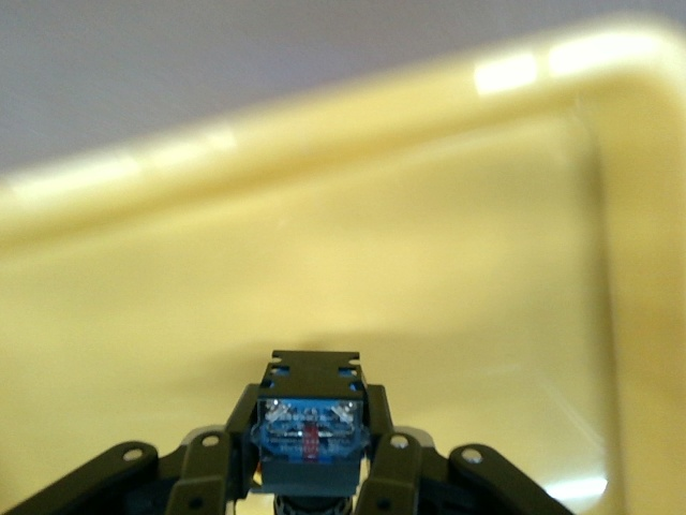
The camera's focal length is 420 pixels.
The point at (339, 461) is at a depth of 12.5 cm.
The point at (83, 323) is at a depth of 17.4 cm.
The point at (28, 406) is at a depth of 18.3 cm.
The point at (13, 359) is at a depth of 17.7 cm.
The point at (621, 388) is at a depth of 19.3 cm.
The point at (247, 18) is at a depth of 14.8 cm.
